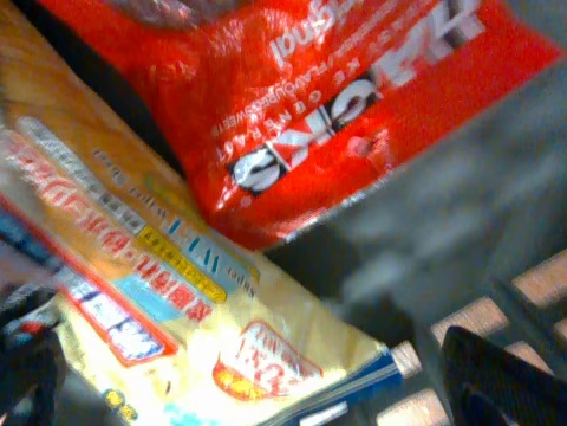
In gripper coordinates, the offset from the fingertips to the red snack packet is 1.5 cm right, 5.4 cm up and 4.8 cm forward.
